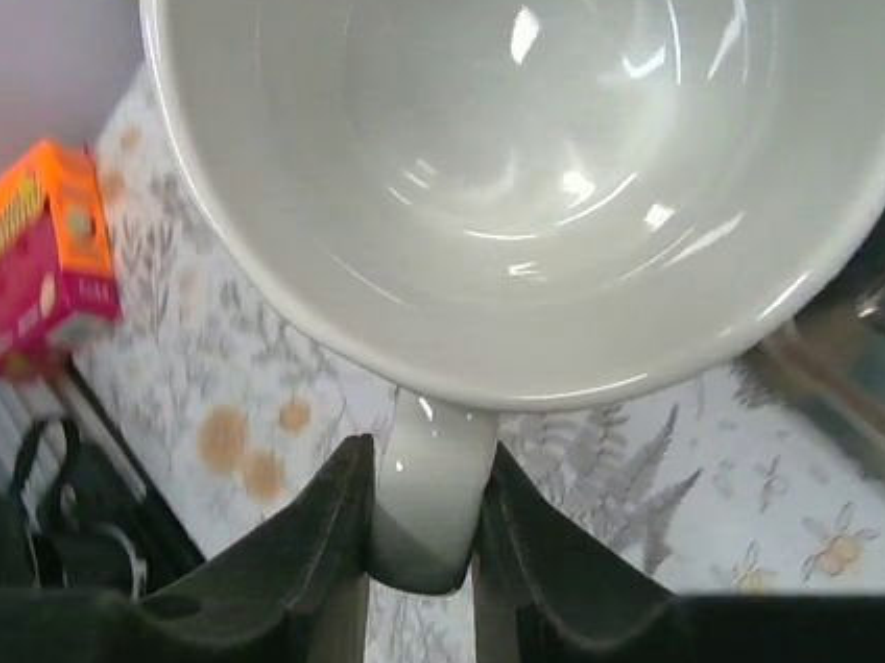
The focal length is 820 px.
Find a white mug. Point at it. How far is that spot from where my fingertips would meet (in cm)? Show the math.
Where the fingertips would meet: pixel (423, 452), depth ≈ 14.9 cm
White mug: pixel (539, 117), depth ≈ 12.1 cm
Forward = object depth − fingertip depth = 12.1 − 14.9 = -2.8 cm
Right of the fingertips ≈ 1.7 cm
Down from the fingertips ≈ -5.3 cm
Total distance = √(forward² + right² + down²) = √((-2.8)² + 1.7² + (-5.3)²) = 6.2 cm
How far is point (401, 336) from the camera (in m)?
0.10
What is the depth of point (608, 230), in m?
0.12
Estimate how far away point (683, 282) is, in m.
0.11
